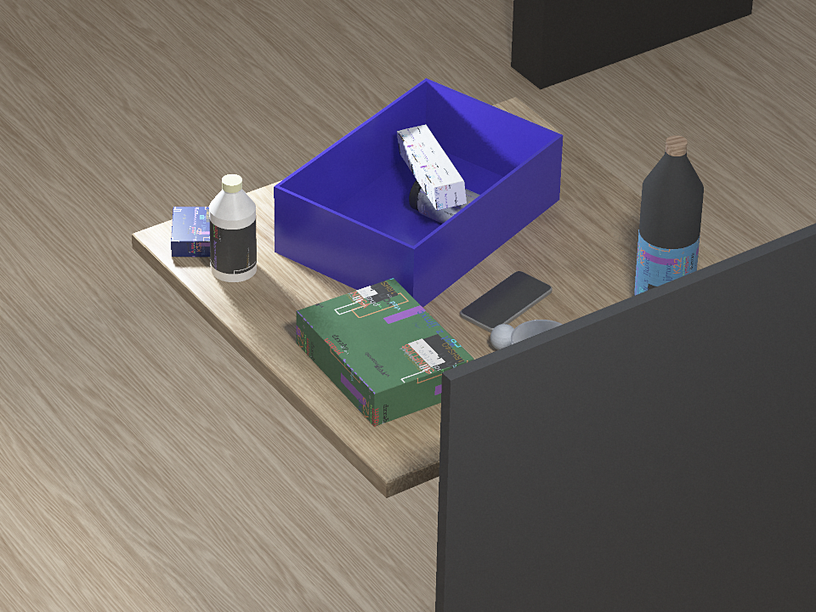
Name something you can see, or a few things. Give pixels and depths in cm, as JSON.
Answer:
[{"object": "bottle", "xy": [233, 232], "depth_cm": 465.7}]

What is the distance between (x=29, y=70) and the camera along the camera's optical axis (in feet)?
21.339

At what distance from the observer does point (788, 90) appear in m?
6.488

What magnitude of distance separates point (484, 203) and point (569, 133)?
166.8cm

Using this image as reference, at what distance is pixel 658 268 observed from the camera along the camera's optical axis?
4.555 metres

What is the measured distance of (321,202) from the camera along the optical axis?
482.3 cm

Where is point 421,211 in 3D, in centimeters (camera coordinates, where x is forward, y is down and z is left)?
(482.6, -14.4, -2.0)

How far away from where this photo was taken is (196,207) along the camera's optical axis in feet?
15.796

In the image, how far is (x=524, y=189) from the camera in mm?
4791

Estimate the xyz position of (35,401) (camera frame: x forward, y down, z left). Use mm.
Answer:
(5626, 170, 662)

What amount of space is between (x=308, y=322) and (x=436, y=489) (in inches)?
38.53

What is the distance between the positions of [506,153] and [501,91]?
1568mm

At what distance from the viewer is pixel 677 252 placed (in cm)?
453.6

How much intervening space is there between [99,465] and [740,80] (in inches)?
69.25

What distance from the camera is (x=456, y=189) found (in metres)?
4.723

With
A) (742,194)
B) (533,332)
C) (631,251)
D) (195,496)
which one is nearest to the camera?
(533,332)

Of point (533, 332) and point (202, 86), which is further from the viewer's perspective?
point (202, 86)

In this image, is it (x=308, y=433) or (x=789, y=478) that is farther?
(x=308, y=433)
